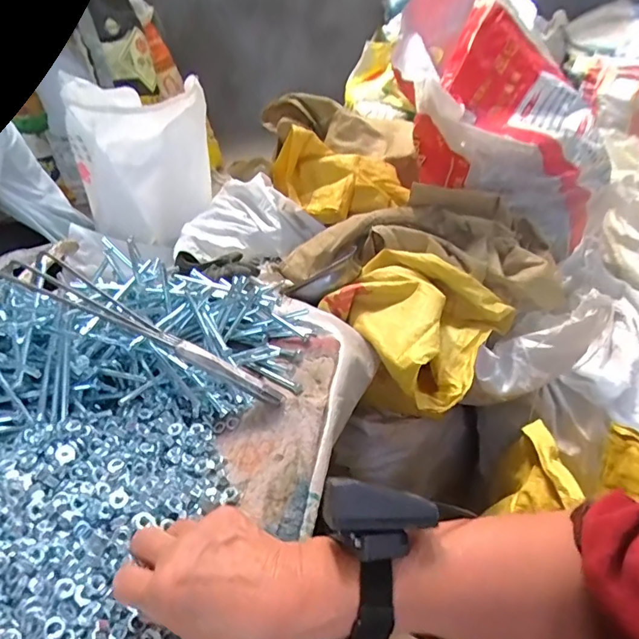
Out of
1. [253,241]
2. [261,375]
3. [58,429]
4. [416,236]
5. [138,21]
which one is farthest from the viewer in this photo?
[138,21]

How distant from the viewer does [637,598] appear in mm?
259

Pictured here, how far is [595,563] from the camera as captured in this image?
27.9 centimetres

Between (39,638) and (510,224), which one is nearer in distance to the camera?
(39,638)

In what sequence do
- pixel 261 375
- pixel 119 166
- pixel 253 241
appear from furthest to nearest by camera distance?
pixel 119 166 → pixel 253 241 → pixel 261 375

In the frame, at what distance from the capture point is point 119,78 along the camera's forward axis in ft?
6.991

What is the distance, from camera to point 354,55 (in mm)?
2542

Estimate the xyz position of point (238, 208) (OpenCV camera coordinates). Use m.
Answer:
(-0.160, -0.220, 0.941)

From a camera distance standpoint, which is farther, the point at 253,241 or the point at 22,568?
the point at 253,241

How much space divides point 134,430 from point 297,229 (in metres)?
0.521

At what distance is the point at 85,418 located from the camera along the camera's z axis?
1.461ft

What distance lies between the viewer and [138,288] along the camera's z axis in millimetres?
535

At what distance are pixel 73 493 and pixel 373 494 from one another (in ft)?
0.824

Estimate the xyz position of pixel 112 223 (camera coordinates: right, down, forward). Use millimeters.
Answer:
(-538, -248, 1229)

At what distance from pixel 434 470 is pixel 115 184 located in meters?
0.968

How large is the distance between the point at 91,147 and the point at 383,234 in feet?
2.729

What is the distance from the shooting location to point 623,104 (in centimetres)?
229.0

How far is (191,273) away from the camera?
59.9cm

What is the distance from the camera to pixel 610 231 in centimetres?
96.1

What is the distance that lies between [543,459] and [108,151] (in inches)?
41.99

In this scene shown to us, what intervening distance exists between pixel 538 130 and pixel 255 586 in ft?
2.672

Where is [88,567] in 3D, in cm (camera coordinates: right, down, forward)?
(-16.8, 18.1, 34.6)

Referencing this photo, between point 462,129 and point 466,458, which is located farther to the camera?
point 466,458
